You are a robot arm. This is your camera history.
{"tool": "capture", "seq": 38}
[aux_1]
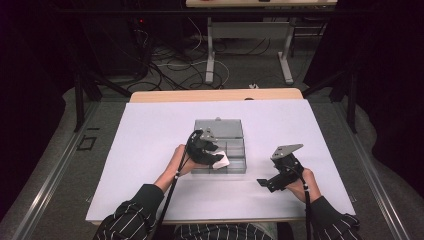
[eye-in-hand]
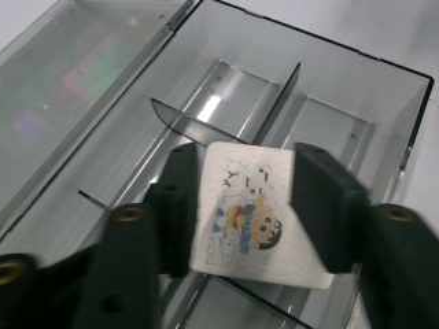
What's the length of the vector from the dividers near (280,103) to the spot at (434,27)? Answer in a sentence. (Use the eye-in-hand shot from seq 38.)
The distance of the dividers near (280,103) from the spot at (434,27) is about 14.1 cm.
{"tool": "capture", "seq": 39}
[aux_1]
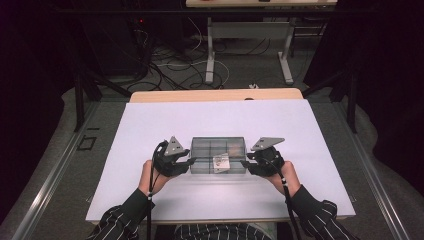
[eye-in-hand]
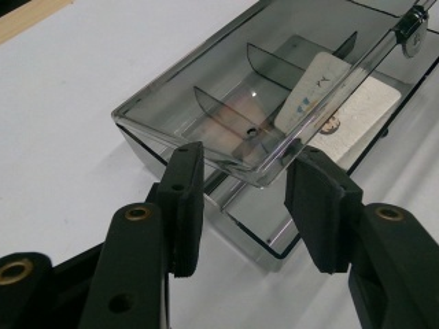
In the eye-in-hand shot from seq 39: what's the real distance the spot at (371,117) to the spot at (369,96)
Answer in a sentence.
The segment joining the spot at (371,117) and the spot at (369,96) has a length of 1.3 cm.
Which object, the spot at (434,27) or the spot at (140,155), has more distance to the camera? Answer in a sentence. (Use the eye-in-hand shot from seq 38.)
Checking the spot at (434,27) against the spot at (140,155), the farther from the camera turns out to be the spot at (434,27).
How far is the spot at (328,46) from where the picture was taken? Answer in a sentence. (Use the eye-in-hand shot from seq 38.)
Measured from the camera, the spot at (328,46) is 14.5 cm away.
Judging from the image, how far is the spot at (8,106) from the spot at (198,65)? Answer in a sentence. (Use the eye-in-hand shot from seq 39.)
Measured in 3D, the distance from the spot at (8,106) to the spot at (198,65) is 18.1 cm.
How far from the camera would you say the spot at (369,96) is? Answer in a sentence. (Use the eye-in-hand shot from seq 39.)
The estimated depth of the spot at (369,96) from the camera is 17.9 cm.
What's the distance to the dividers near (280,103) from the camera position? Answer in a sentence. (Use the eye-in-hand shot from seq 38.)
The estimated depth of the dividers near (280,103) from the camera is 16.4 cm.
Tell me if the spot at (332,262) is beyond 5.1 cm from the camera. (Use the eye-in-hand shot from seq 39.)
yes
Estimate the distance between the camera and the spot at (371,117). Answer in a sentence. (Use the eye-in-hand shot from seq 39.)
Along the camera's viewing axis, the spot at (371,117) is 17.8 cm out.
